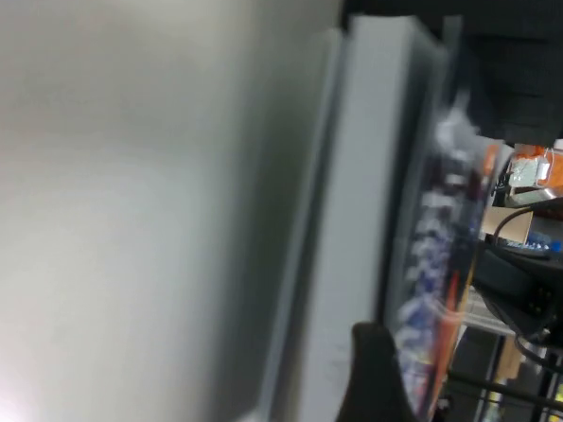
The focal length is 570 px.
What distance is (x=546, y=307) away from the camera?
0.38 metres

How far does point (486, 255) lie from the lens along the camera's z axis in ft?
1.25

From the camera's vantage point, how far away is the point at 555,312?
0.38 meters

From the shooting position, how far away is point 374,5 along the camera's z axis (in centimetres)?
24.1

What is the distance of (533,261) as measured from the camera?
38.8 cm

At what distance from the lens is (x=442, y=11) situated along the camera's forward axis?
8.90 inches

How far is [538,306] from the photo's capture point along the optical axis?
38.4 centimetres

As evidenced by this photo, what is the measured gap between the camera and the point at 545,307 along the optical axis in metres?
0.38
